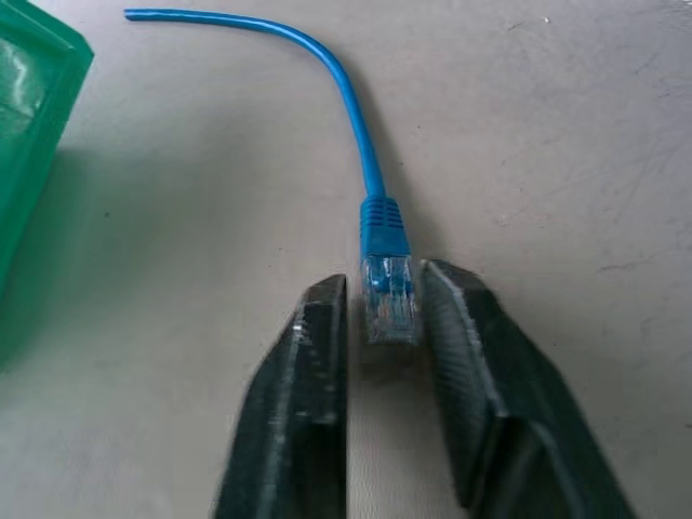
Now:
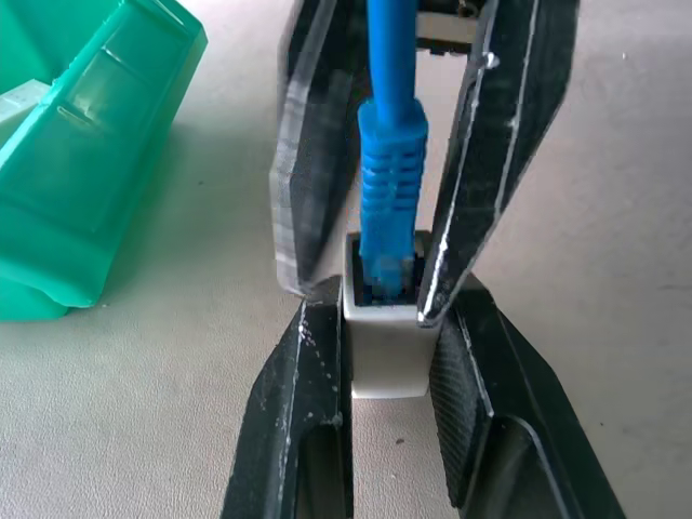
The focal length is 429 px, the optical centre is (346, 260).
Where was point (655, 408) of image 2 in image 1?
[602, 410]
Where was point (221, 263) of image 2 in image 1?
[129, 304]
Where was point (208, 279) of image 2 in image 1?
[116, 325]
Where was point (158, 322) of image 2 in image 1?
[62, 383]
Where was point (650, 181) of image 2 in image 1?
[581, 153]
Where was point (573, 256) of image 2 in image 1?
[507, 248]
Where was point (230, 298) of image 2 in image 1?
[141, 345]
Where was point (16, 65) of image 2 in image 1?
out of view
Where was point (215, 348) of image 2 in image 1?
[126, 406]
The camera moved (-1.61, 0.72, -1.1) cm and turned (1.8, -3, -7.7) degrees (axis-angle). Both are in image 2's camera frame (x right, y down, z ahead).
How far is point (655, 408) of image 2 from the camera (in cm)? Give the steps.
In image 1: (602, 410)
Lens distortion: small
Without the rotation = (602, 410) rotated by (-1.8, 3, 7.7) degrees = (612, 467)
Parallax in y = 467 - 408 = 59 px
Pixels from centre = 467 - 260 = 207 px
Depth = (focal length * move down - pixels from centre * move ahead) / parallax = (429 * 0.72 - 207 * (-1.1)) / 59 = (308.88 - (-227.7)) / 59 = 536.58 / 59 = 9.1 cm
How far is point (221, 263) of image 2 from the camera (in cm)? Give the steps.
In image 1: (129, 304)
Lens distortion: small
Without the rotation = (129, 304) rotated by (-1.8, 3, 7.7) degrees = (151, 289)
Parallax in x = 151 - 221 = -70 px
Pixels from centre = 151 - 346 = -195 px
Depth = (focal length * move right - pixels from centre * move ahead) / parallax = (429 * (-1.61) - (-195) * (-1.1)) / (-70) = (-690.69 - 214.5) / (-70) = -905.19 / (-70) = 12.9 cm
